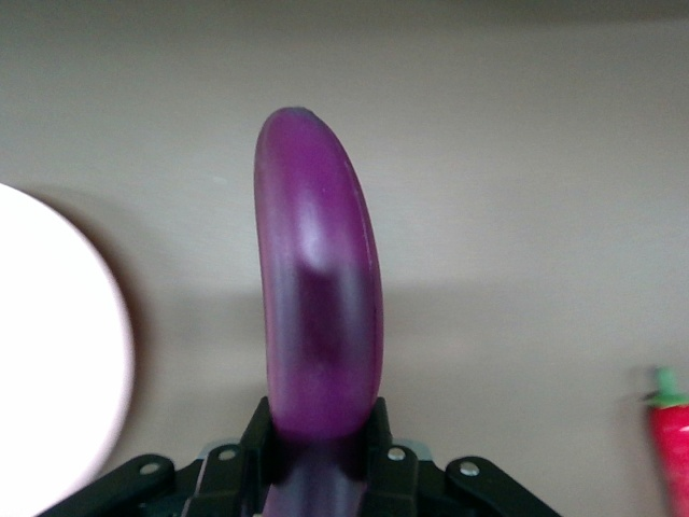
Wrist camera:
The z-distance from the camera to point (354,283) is 0.13 m.
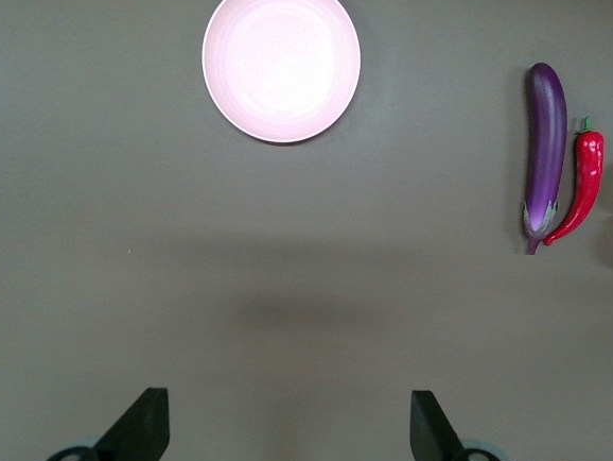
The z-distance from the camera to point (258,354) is 0.61 m.
